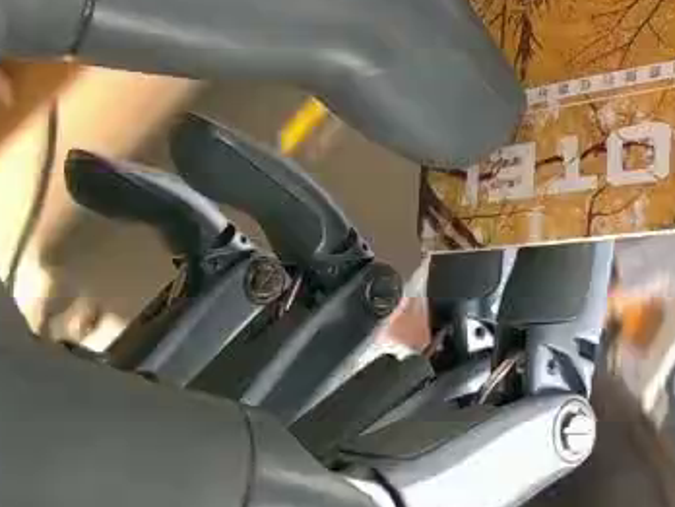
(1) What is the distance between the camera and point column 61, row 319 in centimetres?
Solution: It's roughly 64.9 centimetres from the lens.
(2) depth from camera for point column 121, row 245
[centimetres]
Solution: Looks like 58.3 centimetres.
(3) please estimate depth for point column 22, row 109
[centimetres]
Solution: It's 35.8 centimetres away.
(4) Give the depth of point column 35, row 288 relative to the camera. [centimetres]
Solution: The camera is 62.1 centimetres from point column 35, row 288.
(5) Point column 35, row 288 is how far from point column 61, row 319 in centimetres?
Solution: That's roughly 3.7 centimetres.
